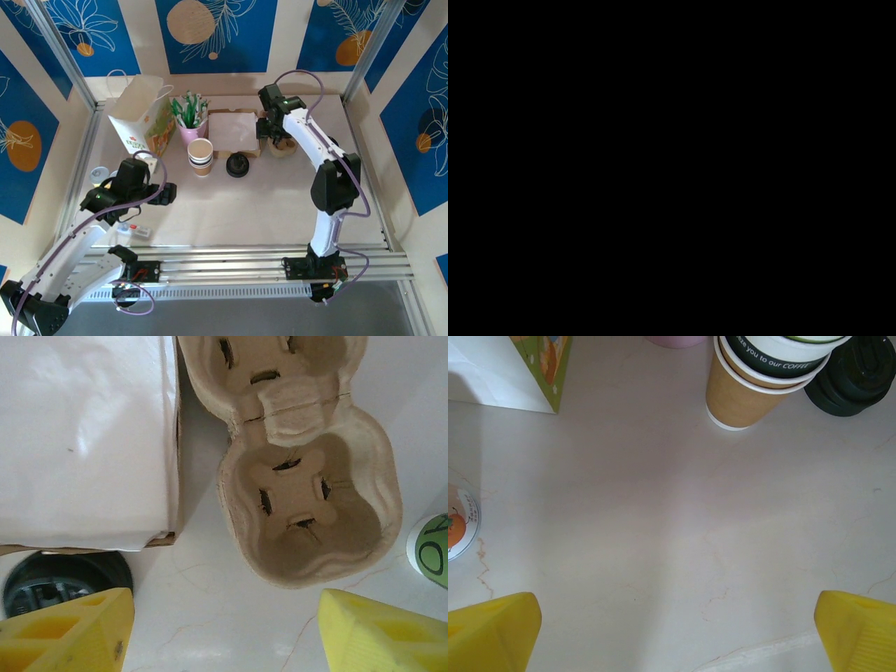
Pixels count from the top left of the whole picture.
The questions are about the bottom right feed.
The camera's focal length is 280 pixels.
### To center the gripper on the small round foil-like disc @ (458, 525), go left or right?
My answer: left.

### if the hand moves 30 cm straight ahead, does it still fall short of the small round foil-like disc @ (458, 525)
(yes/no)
no

